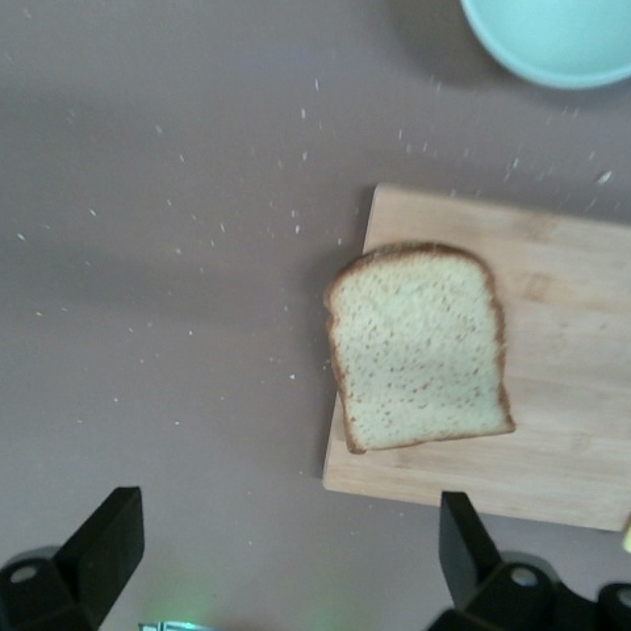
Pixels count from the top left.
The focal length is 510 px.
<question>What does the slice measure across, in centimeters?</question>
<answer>10.6 cm</answer>
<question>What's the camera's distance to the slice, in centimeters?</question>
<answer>31.5 cm</answer>
